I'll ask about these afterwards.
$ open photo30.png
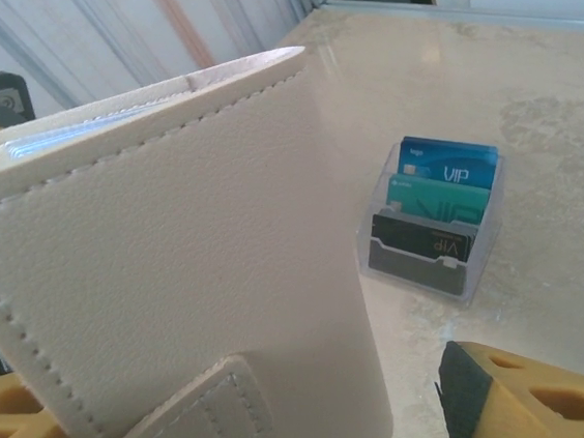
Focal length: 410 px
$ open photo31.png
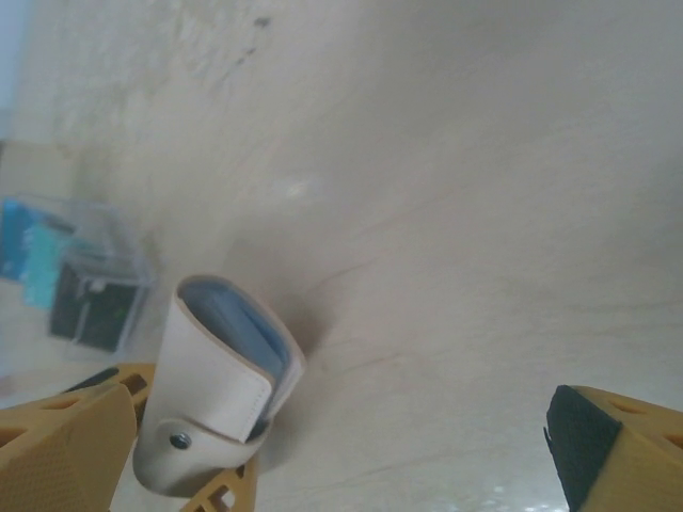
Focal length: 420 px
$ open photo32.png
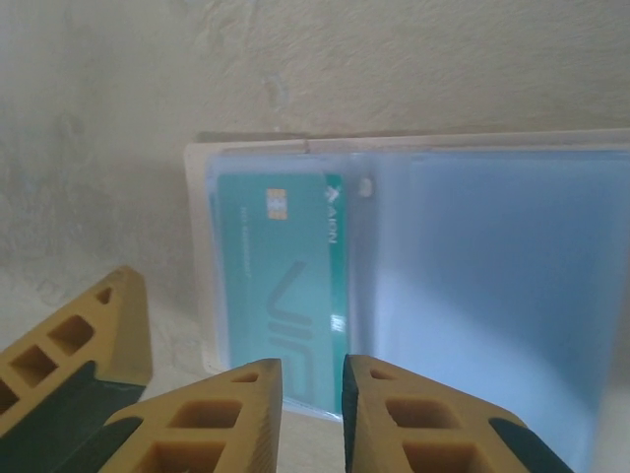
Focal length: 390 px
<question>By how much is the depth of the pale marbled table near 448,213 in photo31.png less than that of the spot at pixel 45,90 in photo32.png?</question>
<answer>6.4cm</answer>
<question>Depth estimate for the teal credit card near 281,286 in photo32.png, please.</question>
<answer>~14.8cm</answer>
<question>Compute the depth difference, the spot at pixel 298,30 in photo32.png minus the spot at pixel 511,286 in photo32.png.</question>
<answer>~2.5cm</answer>
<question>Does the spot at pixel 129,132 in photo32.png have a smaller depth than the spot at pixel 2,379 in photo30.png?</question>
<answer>no</answer>
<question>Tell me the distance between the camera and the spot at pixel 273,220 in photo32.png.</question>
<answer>~14.2cm</answer>
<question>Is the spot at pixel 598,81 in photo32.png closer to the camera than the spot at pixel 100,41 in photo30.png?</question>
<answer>yes</answer>
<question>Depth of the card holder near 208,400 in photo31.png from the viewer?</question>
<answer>~17.6cm</answer>
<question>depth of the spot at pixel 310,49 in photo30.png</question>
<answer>~69.9cm</answer>
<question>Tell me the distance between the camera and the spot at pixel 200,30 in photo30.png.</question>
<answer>~71.9cm</answer>
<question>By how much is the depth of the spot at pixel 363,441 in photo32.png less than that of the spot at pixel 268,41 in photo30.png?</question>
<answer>74.7cm</answer>
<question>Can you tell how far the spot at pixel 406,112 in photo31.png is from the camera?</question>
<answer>~17.3cm</answer>
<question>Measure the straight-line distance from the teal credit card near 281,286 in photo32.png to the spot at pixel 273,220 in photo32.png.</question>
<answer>~2.6cm</answer>
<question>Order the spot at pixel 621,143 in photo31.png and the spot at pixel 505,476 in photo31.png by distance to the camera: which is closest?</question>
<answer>the spot at pixel 621,143 in photo31.png</answer>
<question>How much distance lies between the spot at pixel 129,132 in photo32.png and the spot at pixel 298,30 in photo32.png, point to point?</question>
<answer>~10.8cm</answer>
